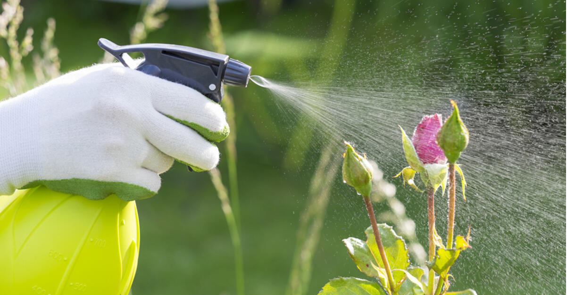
Does a 1 centimetre opening suffice to grasp the green flower bud near (453, 135) across its width? True or false?
false
Pick the nearer of the pink rose bud near (429, 140) and the spray bottle nozzle. Reply in plain English.
The pink rose bud is nearer the lens.
Is the spray bottle nozzle more than 6.7 centimetres in width? True or false?
false
Tell me which is bigger: the green flower bud near (453, 135) or the spray bottle nozzle. Reply in plain English.
I'd go with the spray bottle nozzle.
Please estimate how far the green flower bud near (453, 135) lies from the pink rose bud near (429, 140). Reply in plain English.
Around 2.9 centimetres.
